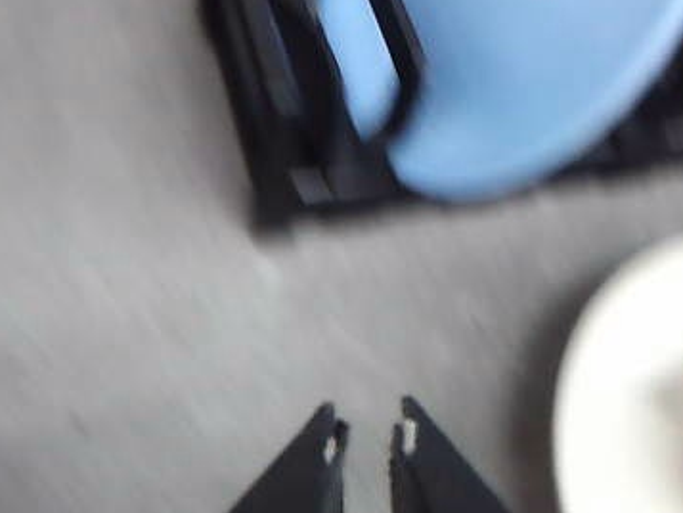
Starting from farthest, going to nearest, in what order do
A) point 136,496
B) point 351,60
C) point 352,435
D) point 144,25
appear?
point 144,25, point 351,60, point 352,435, point 136,496

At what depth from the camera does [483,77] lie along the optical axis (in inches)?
13.18

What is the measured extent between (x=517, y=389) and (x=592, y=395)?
0.03m

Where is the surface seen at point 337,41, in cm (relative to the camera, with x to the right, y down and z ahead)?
(-0.2, -9.3, 37.1)

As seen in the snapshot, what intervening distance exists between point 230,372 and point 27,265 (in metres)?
0.08

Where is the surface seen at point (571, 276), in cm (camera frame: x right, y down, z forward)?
(9.4, 0.8, 35.5)

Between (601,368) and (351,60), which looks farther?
(351,60)

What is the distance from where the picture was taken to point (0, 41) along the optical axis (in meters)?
0.37

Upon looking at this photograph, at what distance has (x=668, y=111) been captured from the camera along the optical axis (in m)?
0.36

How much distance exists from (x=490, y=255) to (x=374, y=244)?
0.05 m

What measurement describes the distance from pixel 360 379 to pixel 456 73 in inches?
5.05

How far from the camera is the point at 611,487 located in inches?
11.87

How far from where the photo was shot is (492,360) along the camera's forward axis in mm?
329

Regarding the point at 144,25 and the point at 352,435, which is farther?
the point at 144,25

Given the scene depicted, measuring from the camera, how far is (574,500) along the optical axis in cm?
28.8

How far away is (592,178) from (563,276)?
5.1 cm

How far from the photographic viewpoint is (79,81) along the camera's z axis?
36.9 cm

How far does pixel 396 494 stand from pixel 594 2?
8.43 inches

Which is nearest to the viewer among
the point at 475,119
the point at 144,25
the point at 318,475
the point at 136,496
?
the point at 318,475

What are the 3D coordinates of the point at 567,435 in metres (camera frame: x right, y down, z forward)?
(0.077, 0.061, 0.296)

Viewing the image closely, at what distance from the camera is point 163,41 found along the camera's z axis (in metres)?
0.39

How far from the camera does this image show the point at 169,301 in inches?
12.62

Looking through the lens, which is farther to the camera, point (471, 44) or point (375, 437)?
point (471, 44)
